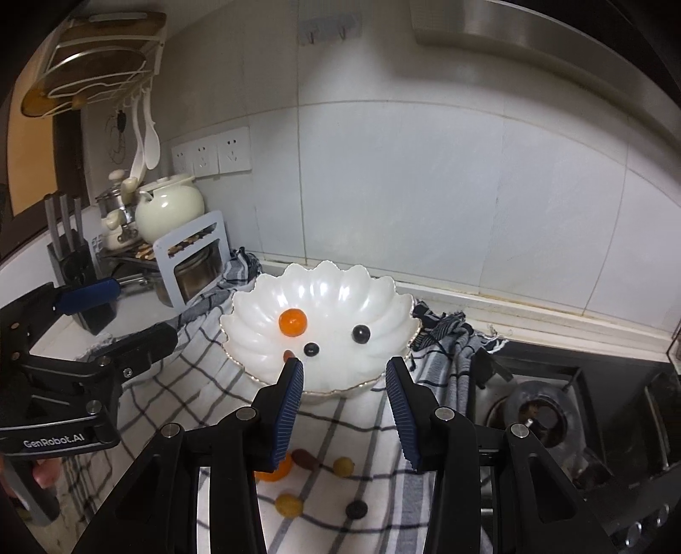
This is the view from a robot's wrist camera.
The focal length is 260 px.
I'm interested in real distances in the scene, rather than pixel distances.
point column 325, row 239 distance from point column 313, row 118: 23 cm
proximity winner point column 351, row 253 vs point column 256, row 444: point column 256, row 444
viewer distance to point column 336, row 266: 48 cm
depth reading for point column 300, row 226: 49 cm
